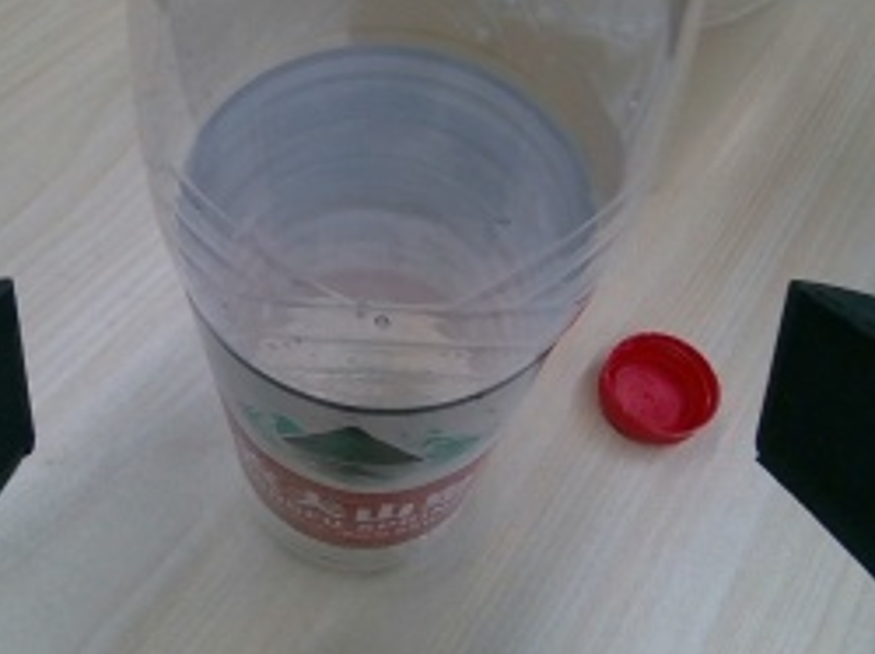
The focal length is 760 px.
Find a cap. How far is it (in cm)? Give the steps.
Location: (659, 386)
Edges: (600, 389), (719, 389)
Span in the image = 719 - 600 = 119 px
Physical span ≈ 3.5 cm
Distance = focal length × physical span / span in the image = 760 × 3.5 / 119 = 22.4 cm
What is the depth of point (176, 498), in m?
0.214
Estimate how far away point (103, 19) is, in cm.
32.7
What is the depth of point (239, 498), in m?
0.215
